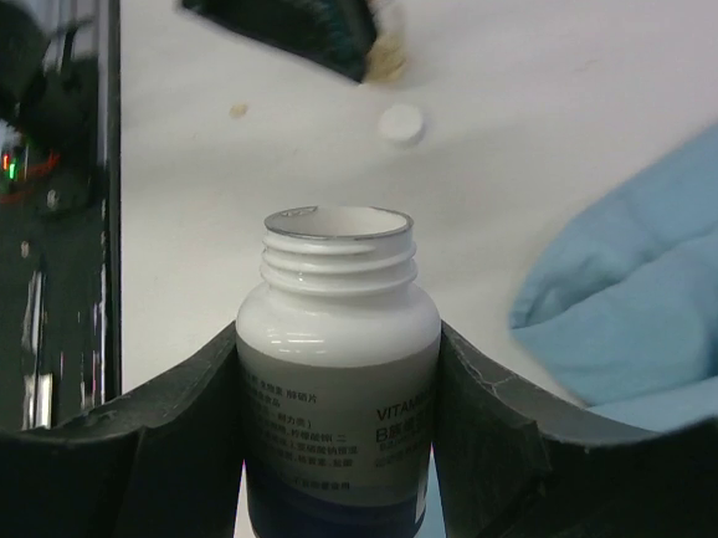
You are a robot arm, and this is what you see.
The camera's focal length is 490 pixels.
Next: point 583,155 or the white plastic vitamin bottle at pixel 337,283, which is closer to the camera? the white plastic vitamin bottle at pixel 337,283
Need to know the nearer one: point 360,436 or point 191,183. point 360,436
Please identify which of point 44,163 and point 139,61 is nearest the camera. point 44,163
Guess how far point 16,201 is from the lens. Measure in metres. 0.491 m
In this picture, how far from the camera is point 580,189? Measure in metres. 0.420 m
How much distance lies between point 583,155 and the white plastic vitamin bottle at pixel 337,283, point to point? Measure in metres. 0.404 m
